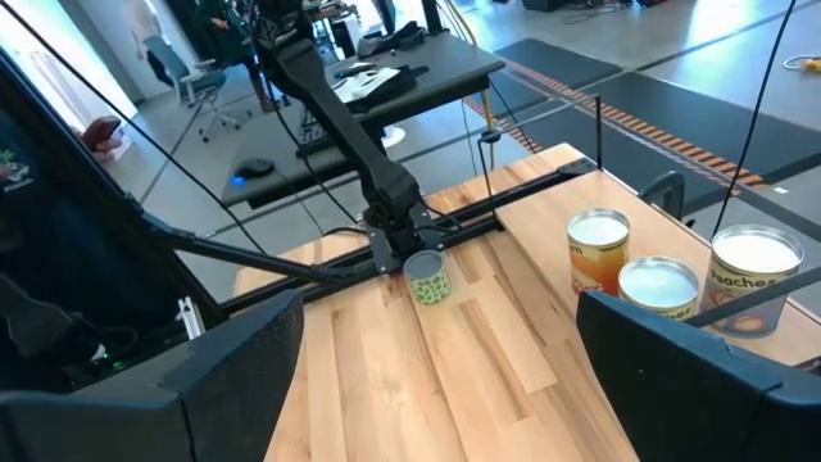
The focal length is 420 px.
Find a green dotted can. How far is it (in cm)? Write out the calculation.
Location: (429, 282)
Opposite edges: (419, 251), (434, 303)
Size in pixels = √((434 − 419)² + (303 − 251)²) = 54 px
Real size ≈ 8.5 cm
Depth = focal length × real size ÷ size in pixels = 420 × 8.5 ÷ 54 = 66.1 cm
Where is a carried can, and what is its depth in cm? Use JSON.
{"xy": [657, 280], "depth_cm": 40.4}
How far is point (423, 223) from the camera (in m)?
0.754
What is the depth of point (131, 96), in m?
5.054
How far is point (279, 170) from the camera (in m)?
1.055
